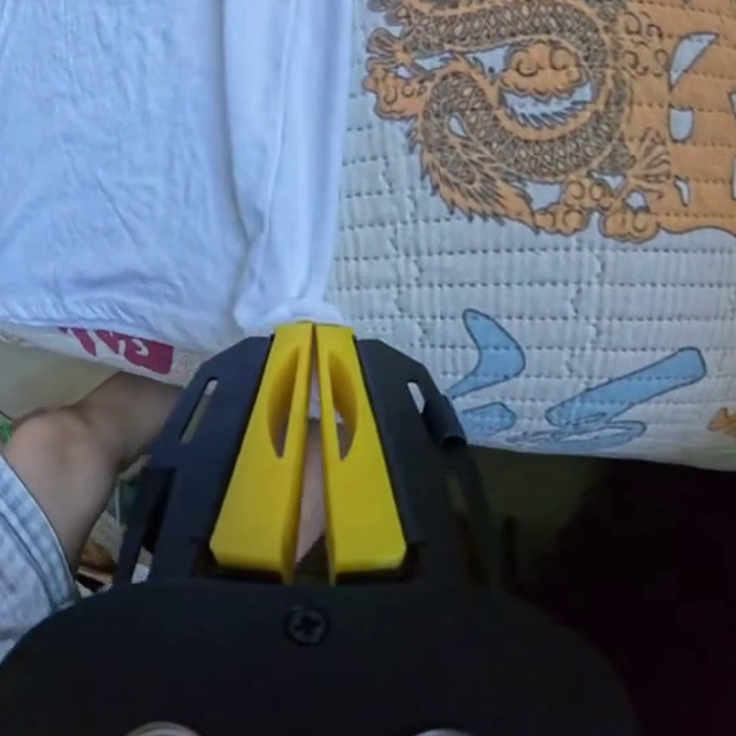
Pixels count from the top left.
Which is closest to the camera between the spot at pixel (452, 319) and the spot at pixel (403, 408)?
=> The spot at pixel (403, 408).
what's the real distance the spot at pixel (403, 408) to the spot at pixel (590, 130)
Measure in m.
=> 0.120m.
Please report how much more distance separates the camera from the spot at pixel (277, 220) than from the spot at pixel (590, 130). Measure in m.
=> 0.044m.
Depth check: is the spot at pixel (70, 311) in front of the spot at pixel (105, 396) from the camera's point of view?
=> Yes.
